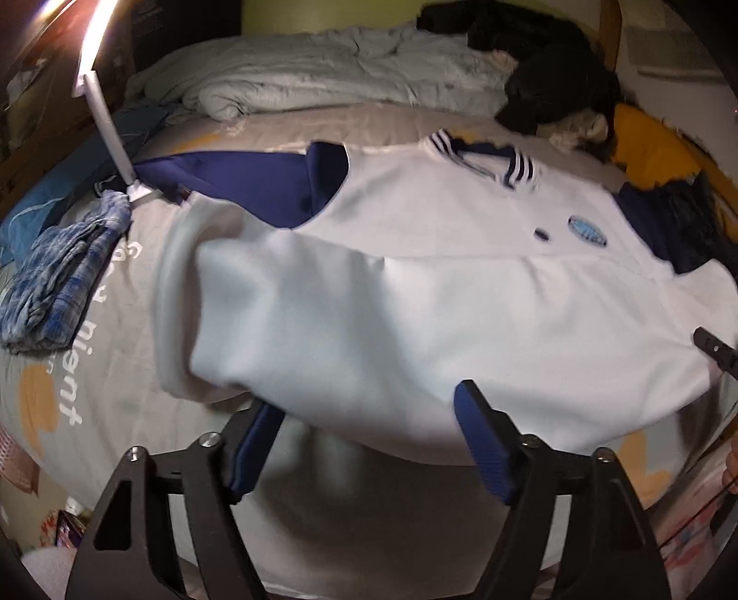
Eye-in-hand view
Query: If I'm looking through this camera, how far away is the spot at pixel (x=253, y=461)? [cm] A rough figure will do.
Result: Its depth is about 7 centimeters.
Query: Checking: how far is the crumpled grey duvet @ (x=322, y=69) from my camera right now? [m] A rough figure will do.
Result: The depth is 0.57 meters.
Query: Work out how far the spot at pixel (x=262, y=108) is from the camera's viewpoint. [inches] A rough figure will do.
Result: It's about 21 inches away.
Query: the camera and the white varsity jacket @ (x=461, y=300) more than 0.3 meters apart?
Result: Nope
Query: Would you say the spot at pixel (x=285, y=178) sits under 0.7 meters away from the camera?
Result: Yep
